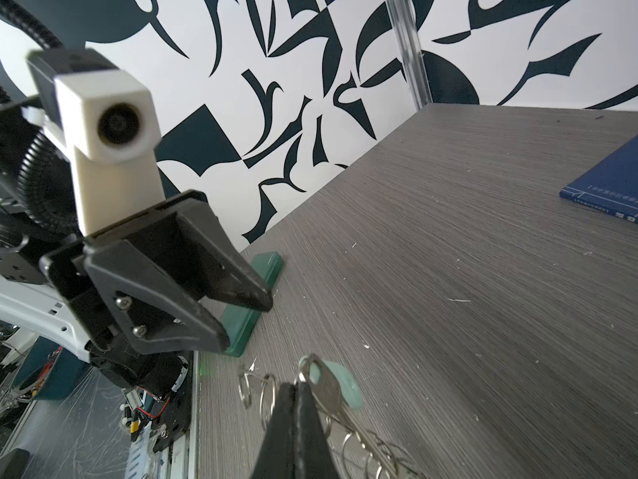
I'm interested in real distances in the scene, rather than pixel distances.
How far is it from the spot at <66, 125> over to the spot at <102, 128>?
1.3 centimetres
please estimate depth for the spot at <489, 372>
26.1 centimetres
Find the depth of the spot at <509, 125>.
48.8 centimetres
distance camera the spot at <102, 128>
11.3 centimetres
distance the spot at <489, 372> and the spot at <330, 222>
35.2 centimetres
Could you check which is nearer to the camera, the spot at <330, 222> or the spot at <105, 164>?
the spot at <105, 164>
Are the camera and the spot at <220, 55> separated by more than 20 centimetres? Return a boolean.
true
